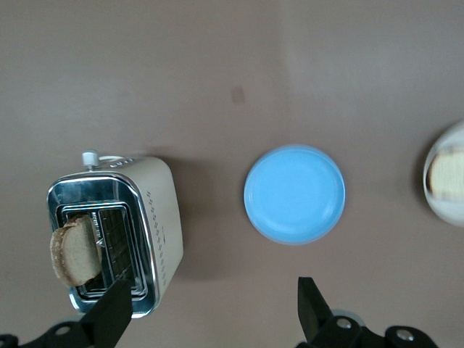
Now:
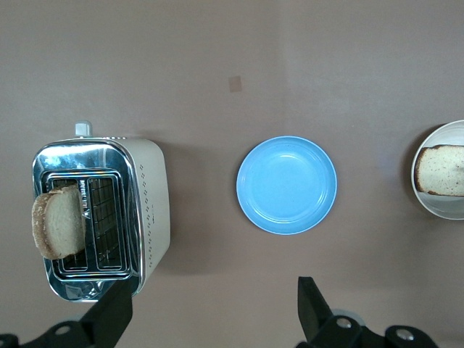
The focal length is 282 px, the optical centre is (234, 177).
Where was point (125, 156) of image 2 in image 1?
[131, 188]
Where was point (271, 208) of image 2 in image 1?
[280, 217]
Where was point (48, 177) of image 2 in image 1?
[63, 210]
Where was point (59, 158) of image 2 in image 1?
[71, 192]
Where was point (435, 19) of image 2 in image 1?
[450, 11]
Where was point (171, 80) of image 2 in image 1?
[173, 96]
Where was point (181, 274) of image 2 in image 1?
[196, 281]
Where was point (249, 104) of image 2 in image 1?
[253, 115]
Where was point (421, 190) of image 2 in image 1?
[433, 197]
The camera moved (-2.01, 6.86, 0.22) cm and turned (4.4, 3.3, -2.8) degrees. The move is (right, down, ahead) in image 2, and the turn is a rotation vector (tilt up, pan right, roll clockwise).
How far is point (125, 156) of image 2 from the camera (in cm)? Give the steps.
Match in image 1: (131, 188)
Lens distortion: small
With the camera's turn undone = (131, 188) rotated by (-4.4, -3.3, 2.8) degrees = (111, 205)
Shift in y = 205 − 156 = 49 px
Pixels from centre = 205 − 177 = 28 px
Depth = (focal length × move down − pixels from centre × move ahead) ÷ shift = (282 × 6.86 − 28 × 0.22) ÷ 49 = (1934.52 − 6.16) ÷ 49 = 1928.36 ÷ 49 = 39.4 cm
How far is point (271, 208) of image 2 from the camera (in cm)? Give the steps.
Match in image 1: (280, 217)
Lens distortion: small
With the camera's turn undone = (280, 217) rotated by (-4.4, -3.3, 2.8) degrees = (261, 241)
Shift in y = 241 − 208 = 33 px
Pixels from centre = 241 − 177 = 64 px
Depth = (focal length × move down − pixels from centre × move ahead) ÷ shift = (282 × 6.86 − 64 × 0.22) ÷ 33 = (1934.52 − 14.08) ÷ 33 = 1920.44 ÷ 33 = 58.2 cm
